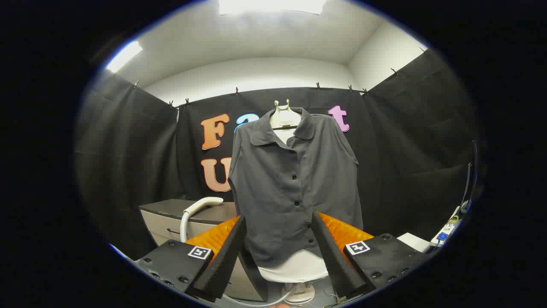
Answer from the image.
[INFO] the dark grey sleeveless button shirt @ x=295, y=188 to the low cabinet @ x=171, y=214 straight line (centimeters): 51
[INFO] depth separation the spot at x=291, y=141 to the spot at x=293, y=72 (centimeters): 124
[INFO] closer: the low cabinet @ x=171, y=214 or the spot at x=333, y=99: low cabinet @ x=171, y=214
